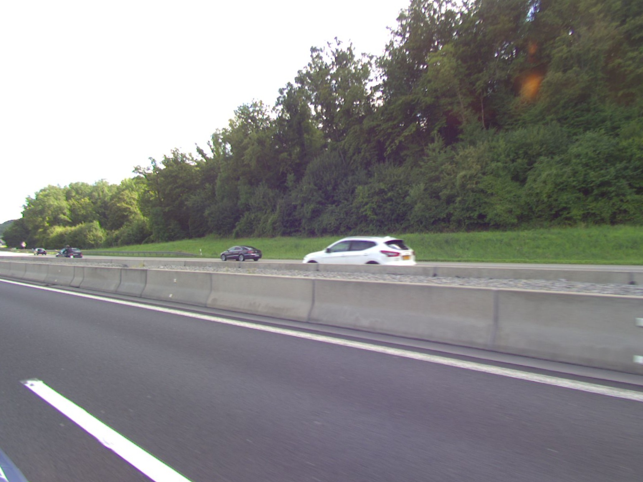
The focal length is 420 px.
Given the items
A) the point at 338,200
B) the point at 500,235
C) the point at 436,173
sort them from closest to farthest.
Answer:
the point at 500,235 → the point at 436,173 → the point at 338,200

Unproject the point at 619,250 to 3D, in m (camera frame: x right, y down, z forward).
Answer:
(19.38, 0.61, 27.30)

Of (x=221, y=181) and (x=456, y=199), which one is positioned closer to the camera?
(x=456, y=199)

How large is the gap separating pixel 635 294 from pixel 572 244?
2734 centimetres

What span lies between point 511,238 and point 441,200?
1341 centimetres

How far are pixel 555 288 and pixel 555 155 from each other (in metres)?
39.7

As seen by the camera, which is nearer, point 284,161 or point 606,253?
point 606,253

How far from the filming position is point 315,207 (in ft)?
184

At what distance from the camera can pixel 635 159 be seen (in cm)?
3517

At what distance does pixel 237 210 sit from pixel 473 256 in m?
64.4

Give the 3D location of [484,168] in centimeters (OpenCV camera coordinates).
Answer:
(1640, -706, 4207)

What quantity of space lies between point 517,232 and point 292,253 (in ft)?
76.3

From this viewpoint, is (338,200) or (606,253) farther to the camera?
(338,200)

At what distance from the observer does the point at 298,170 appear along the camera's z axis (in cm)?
7694

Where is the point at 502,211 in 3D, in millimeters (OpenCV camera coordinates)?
(17102, -2754, 39667)

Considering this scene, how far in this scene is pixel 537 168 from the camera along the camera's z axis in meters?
39.5

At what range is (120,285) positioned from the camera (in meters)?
13.9

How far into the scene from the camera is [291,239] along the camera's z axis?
5726cm

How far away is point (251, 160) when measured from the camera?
247 feet

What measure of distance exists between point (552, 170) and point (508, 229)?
20.8ft

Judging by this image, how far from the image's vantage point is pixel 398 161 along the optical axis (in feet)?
196

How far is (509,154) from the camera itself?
4114 cm

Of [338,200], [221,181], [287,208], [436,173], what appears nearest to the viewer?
[436,173]
